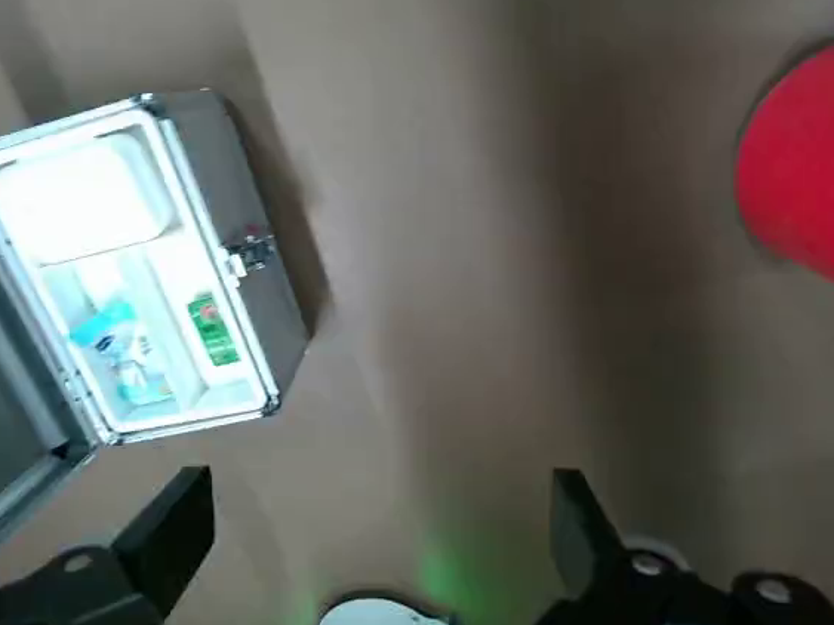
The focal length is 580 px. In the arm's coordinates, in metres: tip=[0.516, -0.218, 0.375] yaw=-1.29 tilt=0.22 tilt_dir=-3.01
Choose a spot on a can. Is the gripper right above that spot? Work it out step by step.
Can: at (821, 202)
Where the gripper would land: (426, 204)
Error right in the image ≈ 0.264 m
Error up in the image ≈ 0.026 m
Image right, in the arm's axes = (cos(yaw), sin(yaw)) = (cos(-1.29), sin(-1.29)) = (0.277, -0.961)
Image up, in the arm's axes = (-sin(yaw), cos(yaw)) = (0.961, 0.277)
Move = error right * image right + error up * image up = 0.264 * (0.277, -0.961) + 0.026 * (0.961, 0.277) = (0.098, -0.247) m
Goal = tip + move = (0.516, -0.218) + (0.098, -0.247) = (0.614, -0.465) m
Length of the move = sqrt(0.098^2 + (-0.247)^2) = 0.266 m
Lined up (within 0.02 m)? 0.266 >= 0.02, so no
